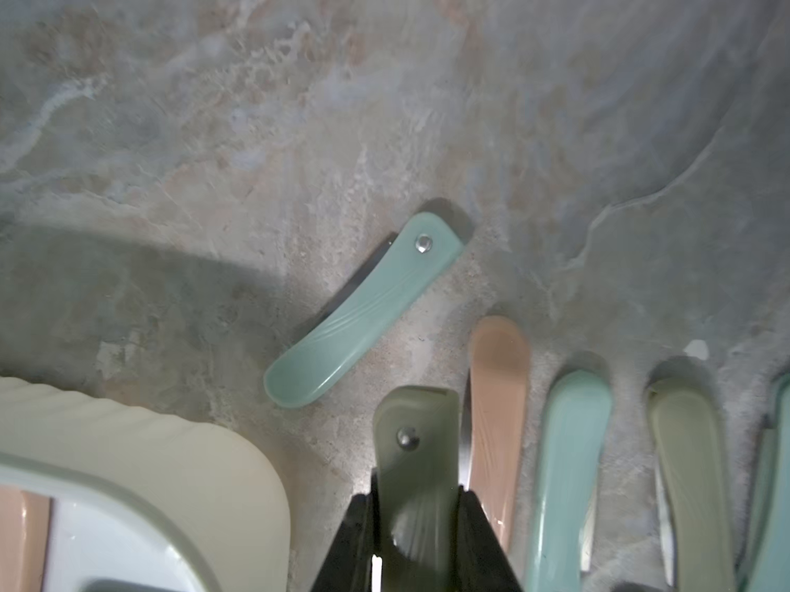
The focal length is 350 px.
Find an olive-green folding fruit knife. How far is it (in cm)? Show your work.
Position in the image: (416, 424)
Opposite edges: (377, 506), (457, 506)
Apparent span = 457 - 377 = 80 px
True span ≈ 2.0 cm
Depth = focal length * true span / apparent span = 350 * 2.0 / 80 = 8.8 cm
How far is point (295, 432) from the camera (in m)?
0.156
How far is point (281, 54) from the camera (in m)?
0.138
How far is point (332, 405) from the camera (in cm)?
15.3
